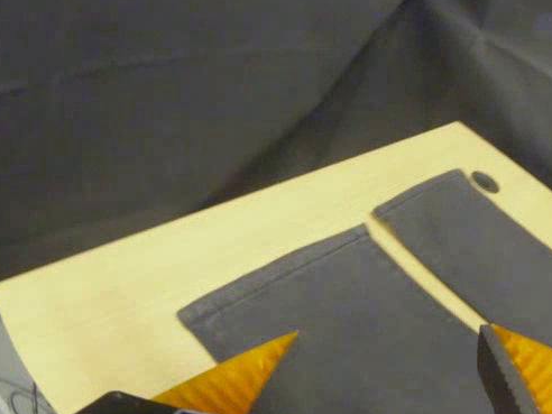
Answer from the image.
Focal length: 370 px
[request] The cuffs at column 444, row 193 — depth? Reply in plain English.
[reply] 45.1 centimeters.
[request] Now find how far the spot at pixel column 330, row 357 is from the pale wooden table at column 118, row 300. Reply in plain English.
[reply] I get 18.1 centimeters.
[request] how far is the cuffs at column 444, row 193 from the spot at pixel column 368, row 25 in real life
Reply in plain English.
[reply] The distance is about 76.2 centimeters.
